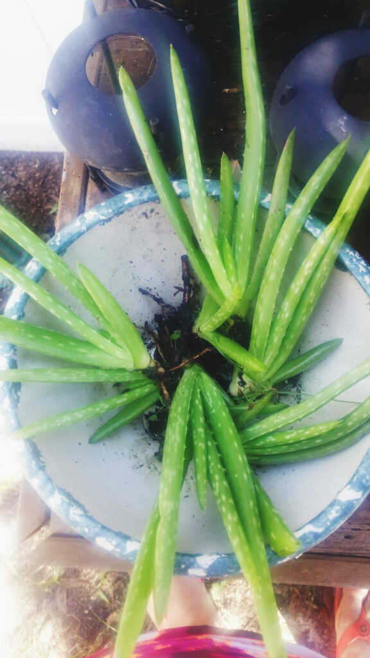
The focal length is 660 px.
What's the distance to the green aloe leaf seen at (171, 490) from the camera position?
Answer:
Around 64.4 centimetres
